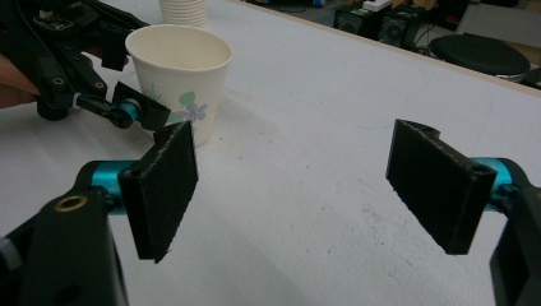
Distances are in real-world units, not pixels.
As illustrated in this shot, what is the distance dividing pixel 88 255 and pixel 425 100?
34.2 centimetres

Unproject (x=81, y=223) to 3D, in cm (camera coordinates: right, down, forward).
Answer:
(-4.0, 1.5, 5.9)

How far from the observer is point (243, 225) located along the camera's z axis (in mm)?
188

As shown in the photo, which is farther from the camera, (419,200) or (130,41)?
(130,41)

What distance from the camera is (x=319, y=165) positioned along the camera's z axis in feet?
0.760

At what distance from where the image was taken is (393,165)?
0.356 ft

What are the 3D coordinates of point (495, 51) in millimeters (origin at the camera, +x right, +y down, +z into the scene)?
(780, -350, 953)

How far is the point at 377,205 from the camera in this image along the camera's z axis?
0.664 feet

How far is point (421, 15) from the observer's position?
156.2 centimetres

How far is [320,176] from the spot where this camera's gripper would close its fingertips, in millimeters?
115

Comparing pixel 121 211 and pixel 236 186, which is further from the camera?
pixel 236 186

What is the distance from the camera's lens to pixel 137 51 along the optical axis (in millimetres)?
210

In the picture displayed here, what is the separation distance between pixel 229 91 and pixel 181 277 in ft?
0.680

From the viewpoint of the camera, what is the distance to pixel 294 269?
0.548ft

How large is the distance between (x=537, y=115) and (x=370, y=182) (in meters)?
0.230

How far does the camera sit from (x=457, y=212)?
0.245 ft

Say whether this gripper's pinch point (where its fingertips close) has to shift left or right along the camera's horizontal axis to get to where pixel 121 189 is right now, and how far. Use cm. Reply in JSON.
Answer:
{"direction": "left", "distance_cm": 4.6}

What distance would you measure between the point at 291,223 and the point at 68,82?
0.567 feet

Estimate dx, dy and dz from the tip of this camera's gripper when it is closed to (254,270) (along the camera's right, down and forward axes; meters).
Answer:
(-0.018, 0.064, 0.053)

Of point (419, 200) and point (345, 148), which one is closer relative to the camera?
point (419, 200)

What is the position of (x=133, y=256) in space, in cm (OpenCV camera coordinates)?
(-8.4, 6.4, 16.9)

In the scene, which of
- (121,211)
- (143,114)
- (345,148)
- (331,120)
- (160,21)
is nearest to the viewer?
(121,211)

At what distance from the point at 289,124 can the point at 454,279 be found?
175 millimetres

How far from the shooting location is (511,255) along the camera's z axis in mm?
65

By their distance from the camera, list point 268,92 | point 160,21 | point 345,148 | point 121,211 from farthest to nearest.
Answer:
point 160,21, point 268,92, point 345,148, point 121,211

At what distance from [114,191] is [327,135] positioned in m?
0.208

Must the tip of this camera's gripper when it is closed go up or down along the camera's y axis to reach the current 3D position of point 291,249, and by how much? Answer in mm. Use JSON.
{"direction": "down", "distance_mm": 55}
